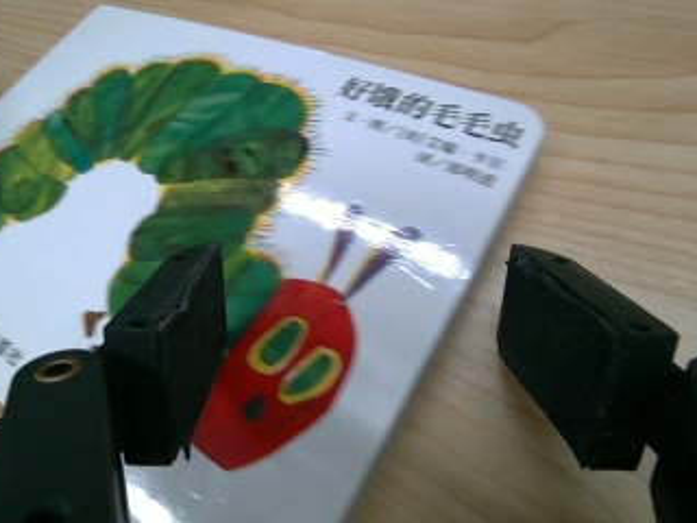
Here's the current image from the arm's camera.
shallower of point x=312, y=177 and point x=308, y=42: point x=312, y=177
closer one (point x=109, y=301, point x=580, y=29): point x=109, y=301
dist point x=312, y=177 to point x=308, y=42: 75 mm
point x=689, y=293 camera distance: 106 mm
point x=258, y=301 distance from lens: 110 mm
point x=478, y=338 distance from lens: 109 mm
